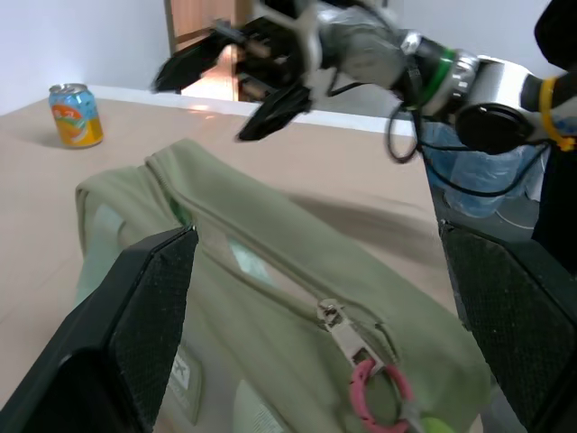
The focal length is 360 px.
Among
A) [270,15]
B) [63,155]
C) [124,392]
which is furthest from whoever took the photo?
[63,155]

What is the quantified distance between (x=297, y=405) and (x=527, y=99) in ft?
1.016

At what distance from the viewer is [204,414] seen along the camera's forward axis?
17.9 cm

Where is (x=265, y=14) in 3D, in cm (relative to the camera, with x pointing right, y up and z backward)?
(-1.8, 15.8, -27.6)

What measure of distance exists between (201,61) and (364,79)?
142mm

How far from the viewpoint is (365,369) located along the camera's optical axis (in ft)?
0.518

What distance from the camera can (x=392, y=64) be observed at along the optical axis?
303mm

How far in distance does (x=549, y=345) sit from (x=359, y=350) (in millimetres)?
111

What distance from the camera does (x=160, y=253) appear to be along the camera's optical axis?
0.258ft

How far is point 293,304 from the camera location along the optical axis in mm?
178

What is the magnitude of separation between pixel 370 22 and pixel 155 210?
22.4 centimetres

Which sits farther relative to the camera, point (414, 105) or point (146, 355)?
point (414, 105)

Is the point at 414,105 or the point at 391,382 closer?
the point at 391,382

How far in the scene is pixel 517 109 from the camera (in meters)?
0.299

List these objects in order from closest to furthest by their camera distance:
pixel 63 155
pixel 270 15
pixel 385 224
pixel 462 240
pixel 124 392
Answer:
pixel 124 392
pixel 462 240
pixel 270 15
pixel 385 224
pixel 63 155

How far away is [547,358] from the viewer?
0.201ft

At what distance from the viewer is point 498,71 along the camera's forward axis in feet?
1.017

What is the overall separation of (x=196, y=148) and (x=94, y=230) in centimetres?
8.3

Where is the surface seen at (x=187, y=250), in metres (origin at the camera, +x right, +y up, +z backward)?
(-0.027, -0.009, -0.095)

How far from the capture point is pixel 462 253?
0.299ft

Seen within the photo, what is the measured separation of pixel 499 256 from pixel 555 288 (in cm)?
1.4

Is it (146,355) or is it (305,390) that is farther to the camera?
(305,390)

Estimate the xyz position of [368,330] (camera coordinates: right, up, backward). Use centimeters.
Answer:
(3.9, -5.5, -17.3)
